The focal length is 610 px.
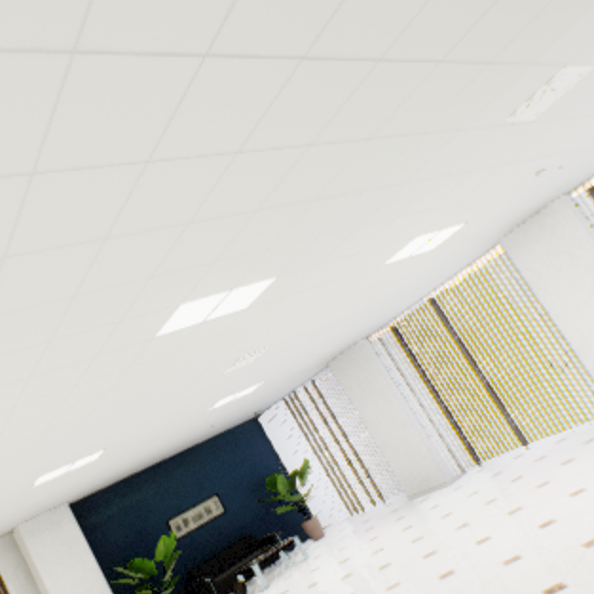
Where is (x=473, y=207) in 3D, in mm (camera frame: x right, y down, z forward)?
(1691, -817, 6635)

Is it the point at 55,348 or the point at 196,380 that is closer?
the point at 55,348

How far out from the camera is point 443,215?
6189 mm

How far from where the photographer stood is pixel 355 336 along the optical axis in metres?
10.8

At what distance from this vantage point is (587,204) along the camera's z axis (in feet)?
30.6

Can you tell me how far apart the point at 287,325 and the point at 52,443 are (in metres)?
2.80

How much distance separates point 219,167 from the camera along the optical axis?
9.37 ft

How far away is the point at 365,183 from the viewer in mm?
4158

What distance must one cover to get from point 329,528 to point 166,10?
1279 cm

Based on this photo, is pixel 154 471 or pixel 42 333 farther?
pixel 154 471

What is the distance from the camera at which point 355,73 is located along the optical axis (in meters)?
2.86

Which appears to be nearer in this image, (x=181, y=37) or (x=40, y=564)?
(x=181, y=37)

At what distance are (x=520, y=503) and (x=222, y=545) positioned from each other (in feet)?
22.0

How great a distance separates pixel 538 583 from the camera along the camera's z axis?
4.67 meters

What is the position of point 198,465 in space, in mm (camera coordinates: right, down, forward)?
(-2129, 3647, 12477)

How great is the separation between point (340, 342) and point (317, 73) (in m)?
7.89

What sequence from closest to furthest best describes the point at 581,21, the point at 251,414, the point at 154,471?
the point at 581,21
the point at 154,471
the point at 251,414

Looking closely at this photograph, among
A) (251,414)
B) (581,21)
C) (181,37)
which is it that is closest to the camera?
(181,37)

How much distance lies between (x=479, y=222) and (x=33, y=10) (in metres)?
6.52

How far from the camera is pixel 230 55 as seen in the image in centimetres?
224

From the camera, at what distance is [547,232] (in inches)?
360

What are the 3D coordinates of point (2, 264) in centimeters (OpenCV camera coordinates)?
(-124, -13, 245)

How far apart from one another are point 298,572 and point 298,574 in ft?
0.57
